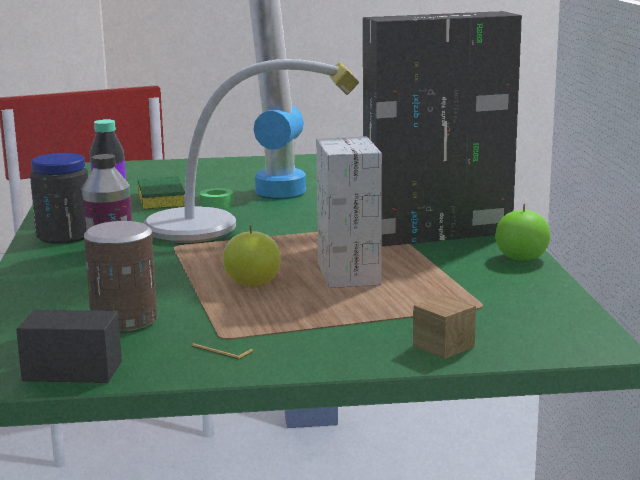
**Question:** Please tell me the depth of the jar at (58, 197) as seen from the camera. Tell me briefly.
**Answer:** 4.8 ft, roughly.

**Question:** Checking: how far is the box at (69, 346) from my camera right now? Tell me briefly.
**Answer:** Maybe 3.4 ft.

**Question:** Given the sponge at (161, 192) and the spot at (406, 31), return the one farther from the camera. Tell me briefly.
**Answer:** The sponge at (161, 192) is farther.

